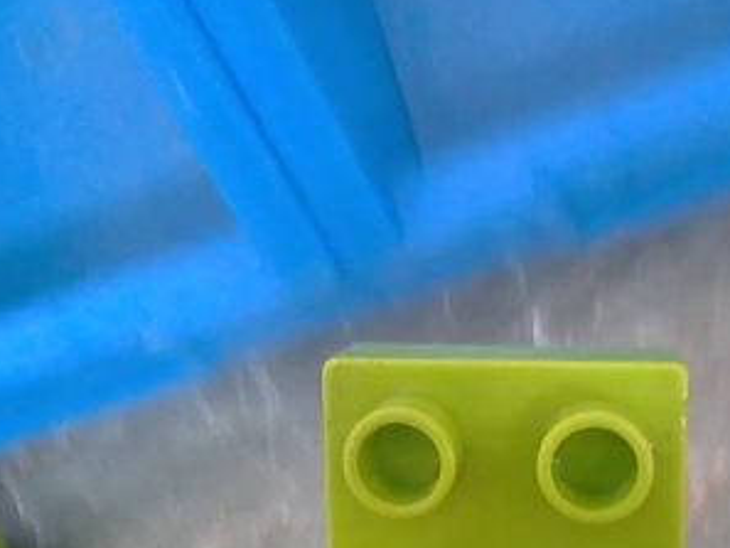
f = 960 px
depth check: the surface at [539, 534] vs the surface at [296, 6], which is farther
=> The surface at [296, 6].
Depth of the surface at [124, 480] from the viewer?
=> Around 24.7cm.
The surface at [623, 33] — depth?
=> Around 23.5cm.
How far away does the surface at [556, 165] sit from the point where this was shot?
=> Around 17.4cm.
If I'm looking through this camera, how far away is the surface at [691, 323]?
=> Around 21.4cm.
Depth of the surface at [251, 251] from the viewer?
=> Around 18.4cm.
